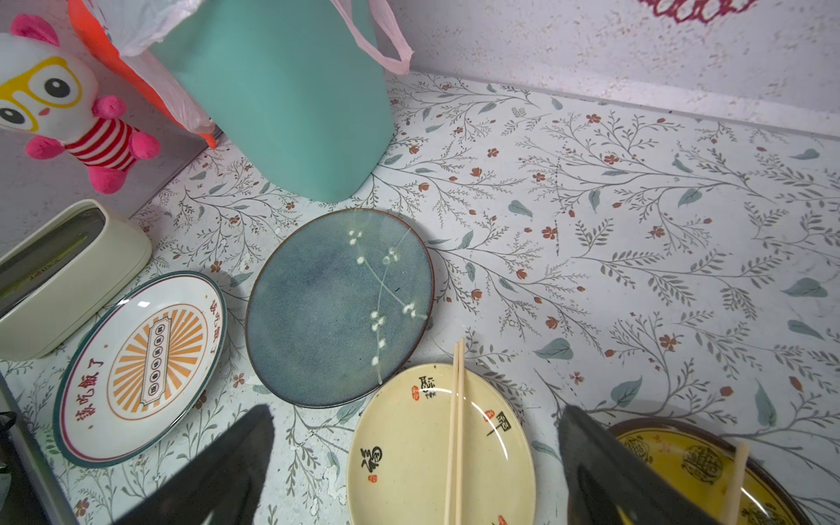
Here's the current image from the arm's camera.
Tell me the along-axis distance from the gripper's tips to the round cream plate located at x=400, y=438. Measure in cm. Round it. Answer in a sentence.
The approach depth from the fingertips to the round cream plate located at x=400, y=438 is about 11 centimeters.
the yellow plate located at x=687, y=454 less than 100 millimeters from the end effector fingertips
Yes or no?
no
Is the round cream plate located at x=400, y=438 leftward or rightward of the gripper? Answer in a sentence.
Measured against the claw, the round cream plate located at x=400, y=438 lies left.
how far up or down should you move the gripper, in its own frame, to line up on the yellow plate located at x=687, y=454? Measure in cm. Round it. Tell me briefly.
Shift 14 centimeters down.
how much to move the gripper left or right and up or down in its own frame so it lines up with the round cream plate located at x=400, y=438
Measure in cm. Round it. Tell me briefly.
Go 2 centimeters left and 17 centimeters down.
